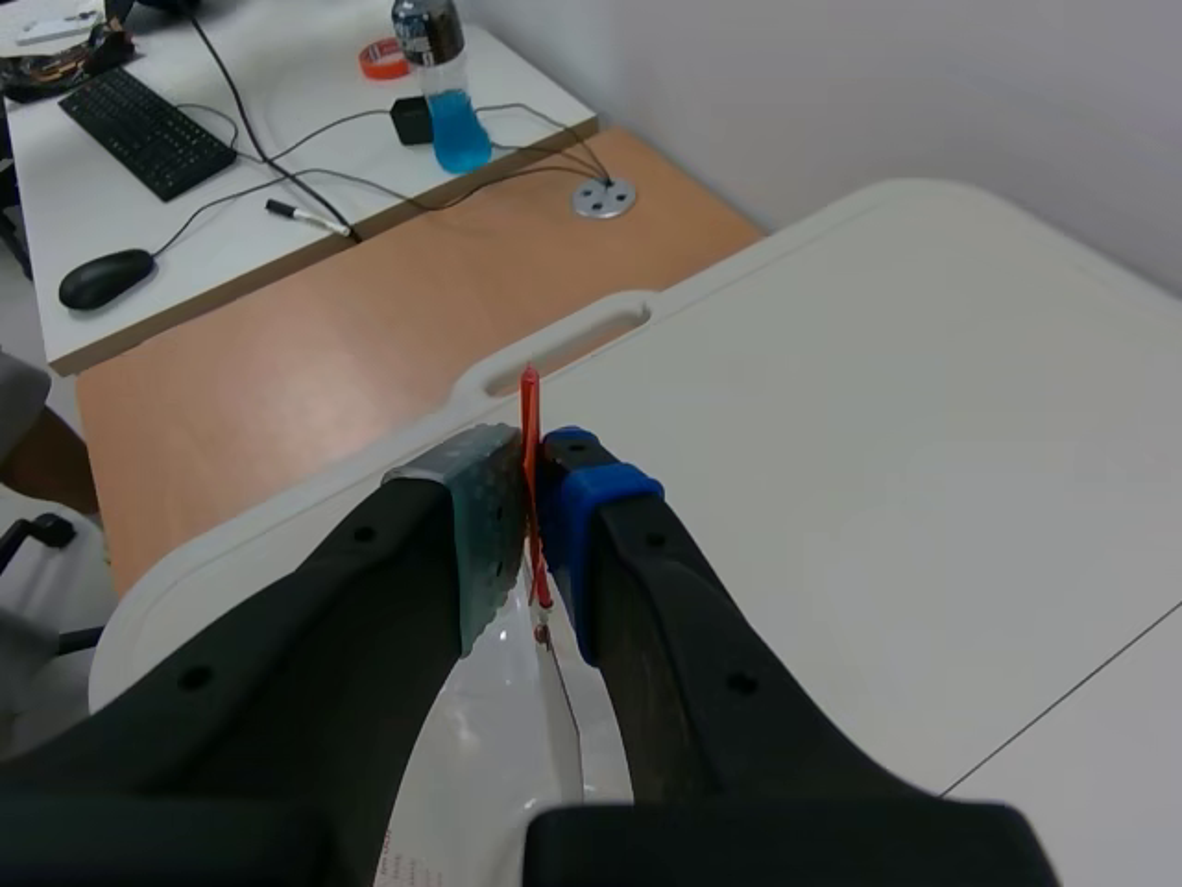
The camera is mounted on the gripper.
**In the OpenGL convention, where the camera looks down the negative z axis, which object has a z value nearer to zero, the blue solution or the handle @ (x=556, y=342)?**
The handle.

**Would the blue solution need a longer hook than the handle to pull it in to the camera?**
Yes.

